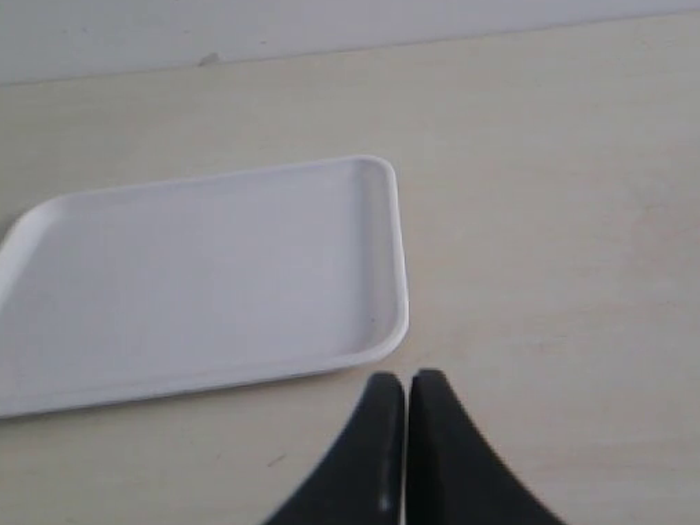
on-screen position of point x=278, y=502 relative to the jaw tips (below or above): below
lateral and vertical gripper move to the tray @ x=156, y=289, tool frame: 14.8 cm left and 9.7 cm down
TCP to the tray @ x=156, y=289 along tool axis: 27.1 cm
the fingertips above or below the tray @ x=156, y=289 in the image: below
